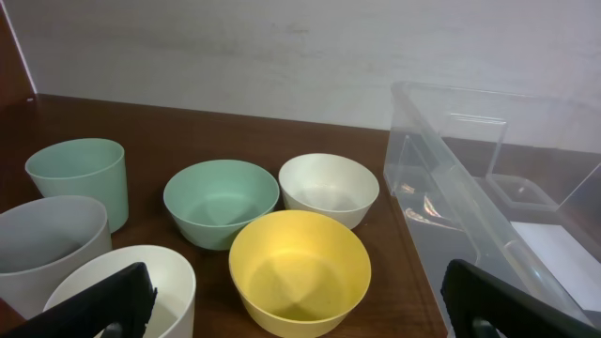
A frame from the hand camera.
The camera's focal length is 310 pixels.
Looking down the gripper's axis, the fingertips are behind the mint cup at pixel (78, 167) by 21.2 cm.
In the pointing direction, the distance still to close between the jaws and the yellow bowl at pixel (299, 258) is 16.5 cm.
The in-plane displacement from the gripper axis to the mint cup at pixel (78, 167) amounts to 23.2 cm to the left and 6.4 cm down.
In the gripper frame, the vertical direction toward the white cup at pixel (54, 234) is down.
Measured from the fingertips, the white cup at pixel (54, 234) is 24.5 cm away.
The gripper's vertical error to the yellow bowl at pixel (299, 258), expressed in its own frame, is 14.2 cm down.
